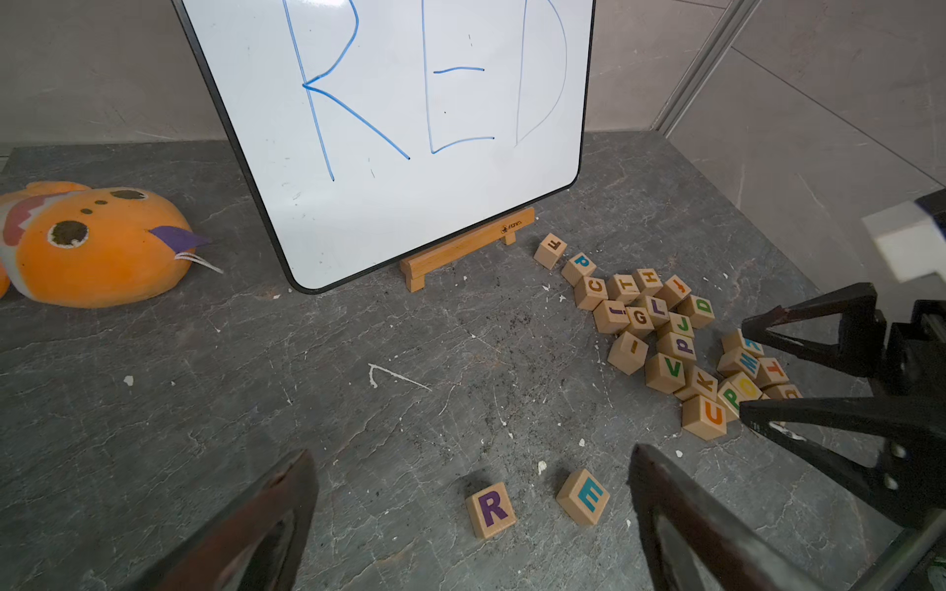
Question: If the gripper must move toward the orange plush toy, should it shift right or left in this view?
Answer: left

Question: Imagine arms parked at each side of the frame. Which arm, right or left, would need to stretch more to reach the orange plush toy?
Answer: right

